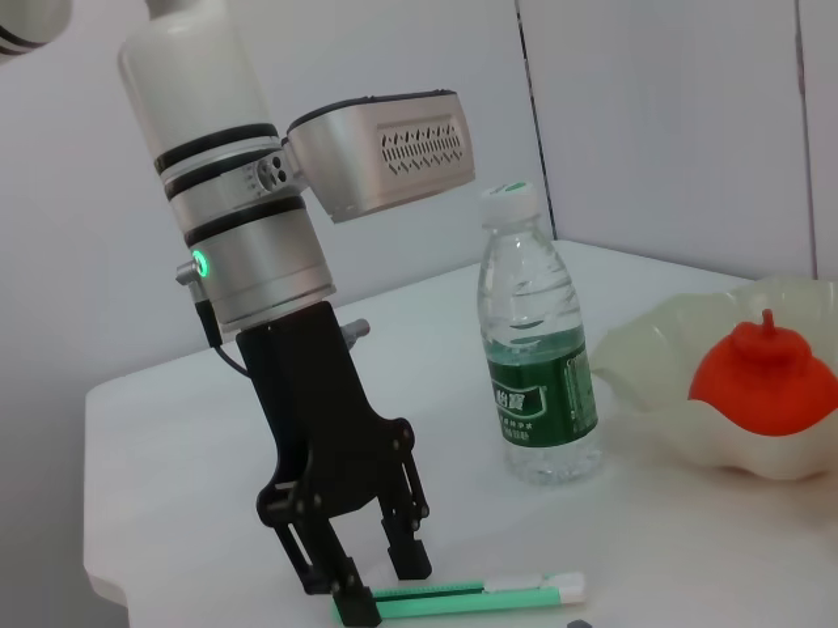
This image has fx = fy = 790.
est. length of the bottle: 6.9 in
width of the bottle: 2.2 in
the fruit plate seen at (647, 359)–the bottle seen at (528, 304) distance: 5.2 in
